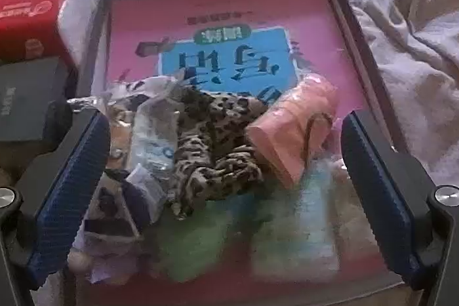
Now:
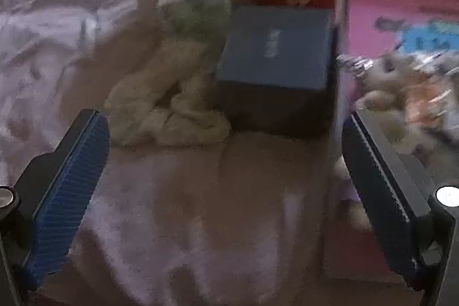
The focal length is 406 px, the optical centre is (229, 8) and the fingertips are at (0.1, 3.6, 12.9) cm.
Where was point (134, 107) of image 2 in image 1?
out of view
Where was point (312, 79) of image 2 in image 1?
[35, 130]
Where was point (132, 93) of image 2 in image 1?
out of view
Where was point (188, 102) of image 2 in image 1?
out of view
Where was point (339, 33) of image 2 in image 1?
[79, 73]
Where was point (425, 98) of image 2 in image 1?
[113, 137]
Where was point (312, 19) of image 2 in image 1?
[45, 68]
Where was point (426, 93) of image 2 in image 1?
[116, 131]
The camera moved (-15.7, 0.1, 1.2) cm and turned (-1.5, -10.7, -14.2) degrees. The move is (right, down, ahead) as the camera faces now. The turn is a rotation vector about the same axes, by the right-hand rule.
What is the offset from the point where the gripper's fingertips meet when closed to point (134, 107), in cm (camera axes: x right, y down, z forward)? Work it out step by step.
In image 1: out of view, so can't triangulate
Depth by eye ≈ 30.0 cm
Right of the camera ≈ -7.3 cm
Down from the camera ≈ 7.6 cm
Offset = (right, down, depth) - fingertips = (-7.3, 7.6, 30.0) - (0.1, 3.6, 12.9) = (-7.4, 4.0, 17.1) cm
Between the fingers? no
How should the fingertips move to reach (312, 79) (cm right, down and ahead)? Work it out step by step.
In image 1: (35, 130)
Lens distortion: too large to triangulate
Depth by eye ≈ 26.1 cm
Right of the camera ≈ 5.5 cm
Down from the camera ≈ 4.7 cm
Offset = (right, down, depth) - fingertips = (5.5, 4.7, 26.1) - (0.1, 3.6, 12.9) = (5.4, 1.1, 13.2) cm
Between the fingers? no
